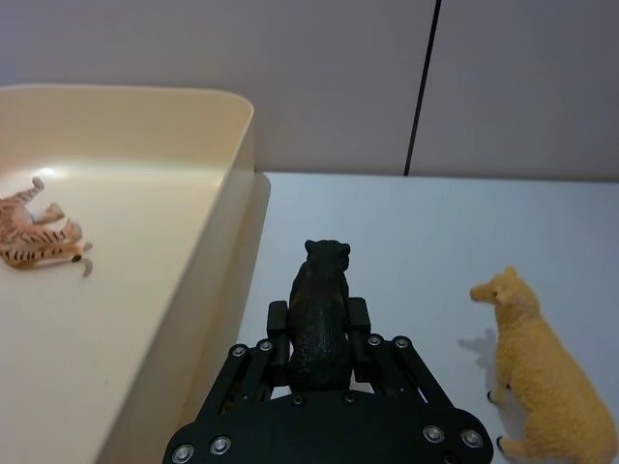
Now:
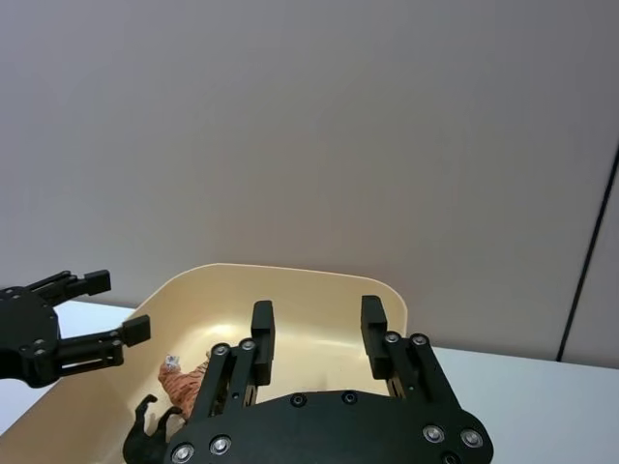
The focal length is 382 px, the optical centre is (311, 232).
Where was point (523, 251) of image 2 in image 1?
[370, 52]
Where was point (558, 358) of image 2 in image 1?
[405, 171]
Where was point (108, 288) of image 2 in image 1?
out of view
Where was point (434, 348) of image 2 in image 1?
[294, 173]
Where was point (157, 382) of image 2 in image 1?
out of view
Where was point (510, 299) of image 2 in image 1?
[361, 111]
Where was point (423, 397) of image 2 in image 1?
on the gripper
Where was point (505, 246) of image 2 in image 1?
[353, 45]
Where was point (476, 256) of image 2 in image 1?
[326, 60]
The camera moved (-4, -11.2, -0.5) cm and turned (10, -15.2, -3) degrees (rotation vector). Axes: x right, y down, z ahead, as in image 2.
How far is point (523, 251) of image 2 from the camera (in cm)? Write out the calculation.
Match in image 1: (370, 52)
Lens distortion: small
Without the rotation = (370, 52) rotated by (-10, 15.2, 3) degrees = (481, 123)
Parallax in y = 123 - 251 = -128 px
Pixels from centre = 123 - 232 = -109 px
Depth = (focal length * move down - pixels from centre * move ahead) / parallax = (382 * (-11.2) - (-109) * (-0.5)) / (-128) = (-4278.4 - 54.5) / (-128) = -4332.9 / (-128) = 33.9 cm
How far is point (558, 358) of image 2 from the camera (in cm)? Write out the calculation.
Match in image 1: (405, 171)
Lens distortion: small
Without the rotation = (405, 171) rotated by (-10, 15.2, 3) degrees = (523, 244)
Parallax in y = 244 - 358 = -114 px
Pixels from centre = 244 - 232 = 12 px
Depth = (focal length * move down - pixels from centre * move ahead) / parallax = (382 * (-11.2) - 12 * (-0.5)) / (-114) = (-4278.4 - (-6)) / (-114) = -4272.4 / (-114) = 37.5 cm
